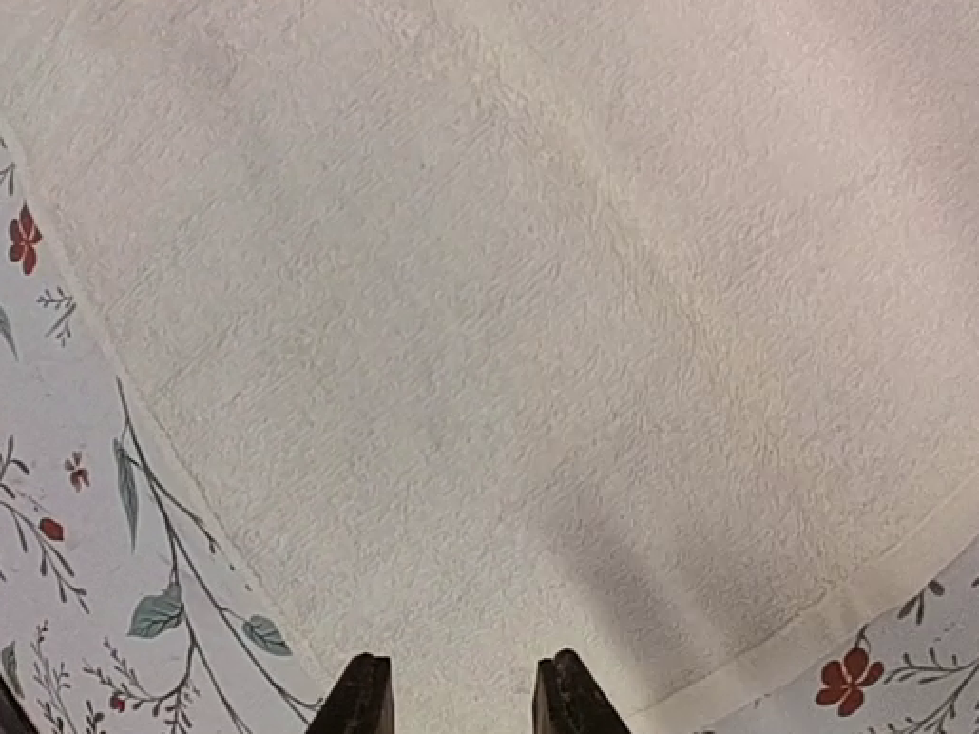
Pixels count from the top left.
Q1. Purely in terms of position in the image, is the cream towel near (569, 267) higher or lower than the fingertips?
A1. higher

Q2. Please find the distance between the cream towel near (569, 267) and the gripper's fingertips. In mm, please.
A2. 80

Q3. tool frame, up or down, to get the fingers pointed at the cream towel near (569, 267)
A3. up

